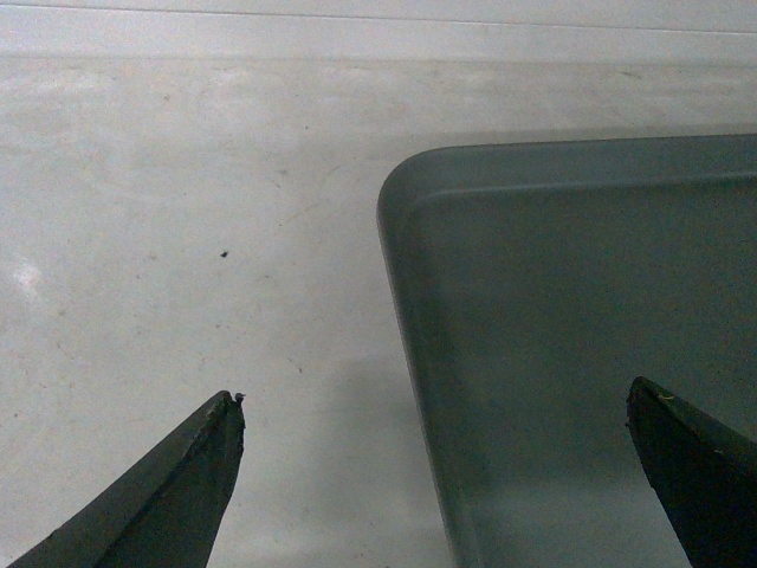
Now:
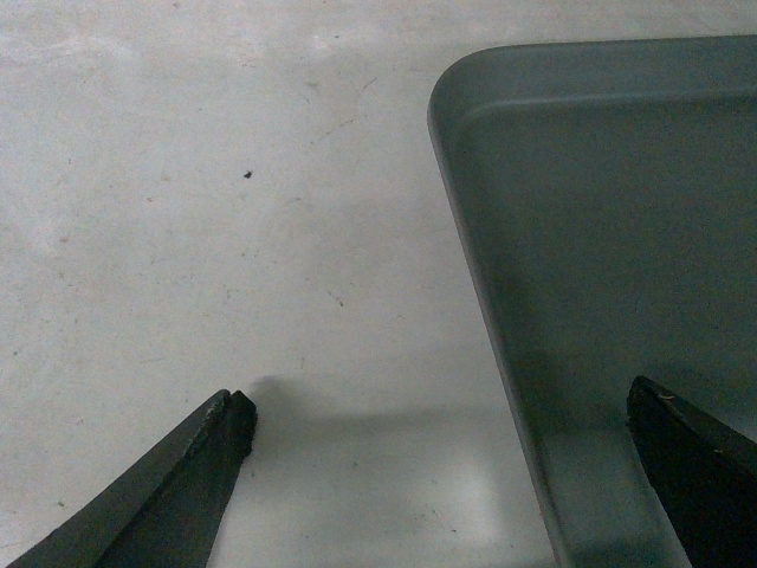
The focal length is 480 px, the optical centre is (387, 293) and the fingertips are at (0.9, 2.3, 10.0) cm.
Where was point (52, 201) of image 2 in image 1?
[52, 278]
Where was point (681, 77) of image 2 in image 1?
[587, 171]
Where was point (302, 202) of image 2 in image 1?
[270, 279]
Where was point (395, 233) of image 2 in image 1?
[349, 307]
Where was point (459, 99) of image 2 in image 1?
[406, 191]
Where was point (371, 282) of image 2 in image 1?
[327, 350]
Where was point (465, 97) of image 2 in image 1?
[411, 188]
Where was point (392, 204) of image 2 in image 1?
[347, 281]
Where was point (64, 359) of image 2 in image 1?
[59, 419]
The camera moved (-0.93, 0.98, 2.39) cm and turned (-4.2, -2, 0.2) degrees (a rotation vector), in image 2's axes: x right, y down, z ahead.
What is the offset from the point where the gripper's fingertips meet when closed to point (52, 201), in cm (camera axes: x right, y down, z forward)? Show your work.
Same point in image 1: (52, 278)
Lens distortion: small
With the camera's turn undone = (52, 278) rotated by (4.2, 2, -0.2) degrees = (75, 245)
Shift in y = 245 - 201 = 44 px
Pixels from centre = 245 - 293 = -48 px
Depth = (focal length * move down - pixels from centre * move ahead) / shift = (480 * 0.98 - (-48) * 2.39) / 44 = (470.4 - (-114.72)) / 44 = 585.12 / 44 = 13.3 cm
Right of the camera = (x - centre x) * depth / focal length = (52 - 387) * 13.3 / 480 = -9.3 cm
Down from the camera = (y - centre y) * depth / focal length = (201 - 293) * 13.3 / 480 = -2.5 cm
Offset = (right, down, depth) - fingertips = (-9.3, -2.5, 13.3) - (0.9, 2.3, 10.0) = (-10.2, -4.8, 3.3) cm
Would closing now pinch that exact spot? no
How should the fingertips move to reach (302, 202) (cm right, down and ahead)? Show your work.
Same point in image 1: (270, 279)
Lens distortion: small
With the camera's turn undone = (270, 279) rotated by (4.2, 2, -0.2) degrees = (287, 244)
Shift in y = 244 - 202 = 42 px
Pixels from centre = 244 - 293 = -49 px
Depth = (focal length * move down - pixels from centre * move ahead) / shift = (480 * 0.98 - (-49) * 2.39) / 42 = (470.4 - (-117.11)) / 42 = 587.51 / 42 = 14.0 cm
Right of the camera = (x - centre x) * depth / focal length = (302 - 387) * 14.0 / 480 = -2.5 cm
Down from the camera = (y - centre y) * depth / focal length = (202 - 293) * 14.0 / 480 = -2.7 cm
Offset = (right, down, depth) - fingertips = (-2.5, -2.7, 14.0) - (0.9, 2.3, 10.0) = (-3.4, -5.0, 4.0) cm
Would closing now pinch that exact spot? no
